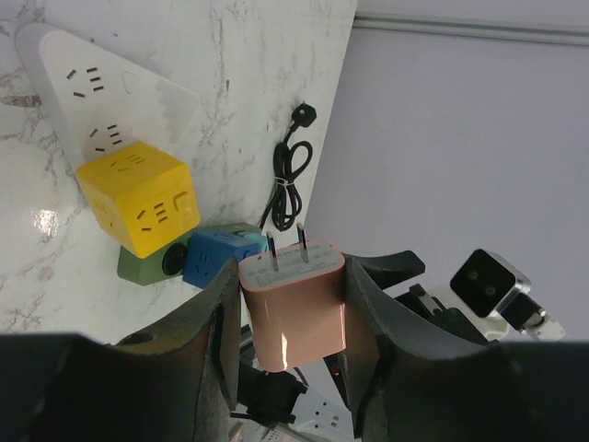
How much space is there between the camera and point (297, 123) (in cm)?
62.6

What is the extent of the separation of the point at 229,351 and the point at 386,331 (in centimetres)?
3.9

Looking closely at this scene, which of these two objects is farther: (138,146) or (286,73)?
(286,73)

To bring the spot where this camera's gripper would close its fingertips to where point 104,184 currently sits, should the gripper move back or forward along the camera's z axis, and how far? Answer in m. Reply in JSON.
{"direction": "forward", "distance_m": 0.096}

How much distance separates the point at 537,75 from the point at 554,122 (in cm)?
10.4

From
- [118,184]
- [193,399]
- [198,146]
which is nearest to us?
[193,399]

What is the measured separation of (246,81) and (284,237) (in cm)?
35.4

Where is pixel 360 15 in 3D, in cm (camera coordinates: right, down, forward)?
(14.0, -48.1, 83.2)

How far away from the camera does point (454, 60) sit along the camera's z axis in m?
0.787

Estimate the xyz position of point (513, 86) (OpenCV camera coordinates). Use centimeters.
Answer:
(44.7, -28.5, 74.8)

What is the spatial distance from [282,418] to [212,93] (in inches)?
18.98

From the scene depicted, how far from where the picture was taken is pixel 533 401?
3.1 cm

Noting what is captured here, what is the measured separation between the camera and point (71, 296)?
31.8cm

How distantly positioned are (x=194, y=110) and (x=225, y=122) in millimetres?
135

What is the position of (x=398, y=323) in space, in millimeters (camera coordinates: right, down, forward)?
(22, 23, 81)

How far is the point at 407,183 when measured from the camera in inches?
32.65

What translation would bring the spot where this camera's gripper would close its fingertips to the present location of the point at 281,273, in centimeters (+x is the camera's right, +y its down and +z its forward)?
(-0.5, 0.1, -1.6)

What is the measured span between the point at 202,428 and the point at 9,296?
0.280 metres

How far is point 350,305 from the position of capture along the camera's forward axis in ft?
0.348

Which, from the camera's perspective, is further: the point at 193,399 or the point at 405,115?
the point at 405,115

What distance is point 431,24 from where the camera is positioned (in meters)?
0.784

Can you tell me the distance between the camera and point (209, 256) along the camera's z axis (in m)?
0.395

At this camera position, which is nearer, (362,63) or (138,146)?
(138,146)

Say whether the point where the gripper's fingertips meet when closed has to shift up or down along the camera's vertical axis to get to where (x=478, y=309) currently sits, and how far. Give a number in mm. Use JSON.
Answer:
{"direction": "down", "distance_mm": 47}

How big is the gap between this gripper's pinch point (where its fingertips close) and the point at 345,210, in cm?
74.1

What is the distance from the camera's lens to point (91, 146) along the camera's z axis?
263 millimetres

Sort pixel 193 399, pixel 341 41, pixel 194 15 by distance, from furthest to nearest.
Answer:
1. pixel 341 41
2. pixel 194 15
3. pixel 193 399
